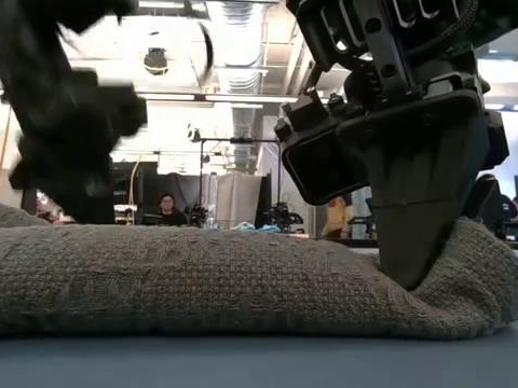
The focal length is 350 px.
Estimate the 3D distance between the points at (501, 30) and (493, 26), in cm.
0.9
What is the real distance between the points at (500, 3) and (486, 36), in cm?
2.4
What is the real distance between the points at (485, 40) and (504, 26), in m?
0.019
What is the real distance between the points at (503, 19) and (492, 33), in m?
0.015
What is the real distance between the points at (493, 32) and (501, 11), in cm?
1.8
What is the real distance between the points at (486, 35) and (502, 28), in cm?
1.0
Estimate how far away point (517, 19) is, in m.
0.236
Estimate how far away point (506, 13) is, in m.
0.232
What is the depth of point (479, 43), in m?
0.262
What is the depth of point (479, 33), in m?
0.250
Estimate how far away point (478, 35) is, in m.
0.251
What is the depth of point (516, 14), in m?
0.236
